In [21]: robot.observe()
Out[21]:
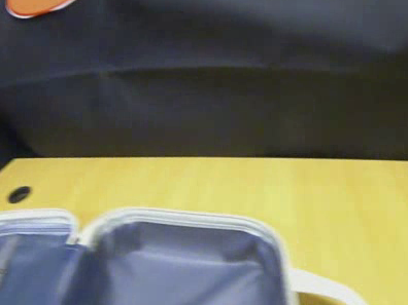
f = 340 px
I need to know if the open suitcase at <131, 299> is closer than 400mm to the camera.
yes

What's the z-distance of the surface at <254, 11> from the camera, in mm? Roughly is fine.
484

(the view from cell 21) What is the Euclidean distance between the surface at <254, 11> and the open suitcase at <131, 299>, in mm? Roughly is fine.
471

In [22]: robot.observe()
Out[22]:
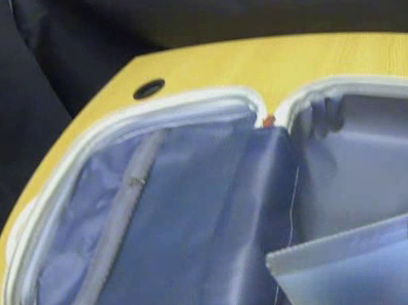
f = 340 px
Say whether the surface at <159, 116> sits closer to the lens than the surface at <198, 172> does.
no

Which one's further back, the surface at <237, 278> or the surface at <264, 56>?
surface at <264, 56>

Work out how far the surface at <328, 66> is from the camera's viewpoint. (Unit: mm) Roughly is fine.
383

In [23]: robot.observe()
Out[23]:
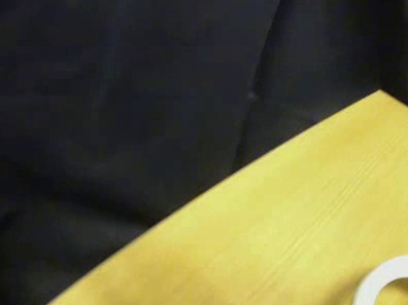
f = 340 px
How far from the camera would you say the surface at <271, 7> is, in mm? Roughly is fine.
412

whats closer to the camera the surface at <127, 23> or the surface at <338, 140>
surface at <338, 140>

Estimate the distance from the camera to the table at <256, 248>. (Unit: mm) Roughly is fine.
223

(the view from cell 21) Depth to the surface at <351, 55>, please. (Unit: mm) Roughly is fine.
467

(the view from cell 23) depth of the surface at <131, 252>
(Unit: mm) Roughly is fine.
218

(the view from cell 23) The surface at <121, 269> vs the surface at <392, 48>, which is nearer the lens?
surface at <121, 269>

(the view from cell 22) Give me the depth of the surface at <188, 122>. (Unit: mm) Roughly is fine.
306

